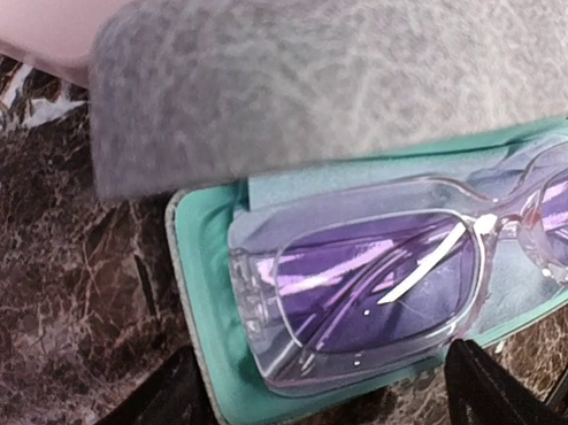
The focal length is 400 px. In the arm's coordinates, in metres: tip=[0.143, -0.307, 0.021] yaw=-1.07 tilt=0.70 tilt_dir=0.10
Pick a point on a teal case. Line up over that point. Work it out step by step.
Teal case: at (199, 215)
Where the gripper would land: (328, 365)
Offset right in the image: about -0.031 m
Offset up in the image: about 0.039 m
Image right, in the arm's axes = (cos(yaw), sin(yaw)) = (cos(-1.07), sin(-1.07)) = (0.480, -0.877)
Image up, in the arm's axes = (-sin(yaw), cos(yaw)) = (0.877, 0.480)
Move = offset right * image right + offset up * image up = -0.031 * (0.480, -0.877) + 0.039 * (0.877, 0.480) = (0.019, 0.046) m
Goal = tip + move = (0.143, -0.307) + (0.019, 0.046) = (0.162, -0.261) m
Distance to move = sqrt(0.019^2 + 0.046^2) = 0.050 m
Lined up before moving (within 0.02 m)? 0.050 >= 0.02, so no
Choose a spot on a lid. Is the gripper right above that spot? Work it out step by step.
Lid: at (225, 80)
Where the gripper would land: (328, 365)
Offset right in the image: about -0.029 m
Offset up in the image: about 0.044 m
Image right, in the arm's axes = (cos(yaw), sin(yaw)) = (cos(-1.07), sin(-1.07)) = (0.480, -0.877)
Image up, in the arm's axes = (-sin(yaw), cos(yaw)) = (0.877, 0.480)
Move = offset right * image right + offset up * image up = -0.029 * (0.480, -0.877) + 0.044 * (0.877, 0.480) = (0.025, 0.047) m
Goal = tip + move = (0.143, -0.307) + (0.025, 0.047) = (0.168, -0.260) m
Distance to move = sqrt(0.025^2 + 0.047^2) = 0.053 m
Lined up (within 0.02 m)? 0.053 >= 0.02, so no
